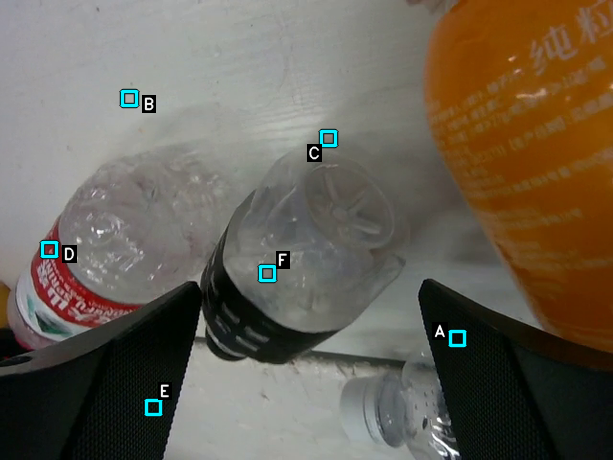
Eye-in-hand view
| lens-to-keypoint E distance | 4.0 in |
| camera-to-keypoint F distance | 4.8 in |
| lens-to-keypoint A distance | 4.3 in |
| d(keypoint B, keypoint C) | 3.9 in |
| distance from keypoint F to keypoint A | 2.4 in |
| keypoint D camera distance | 6.7 in |
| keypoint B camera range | 6.9 in |
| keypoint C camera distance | 5.9 in |
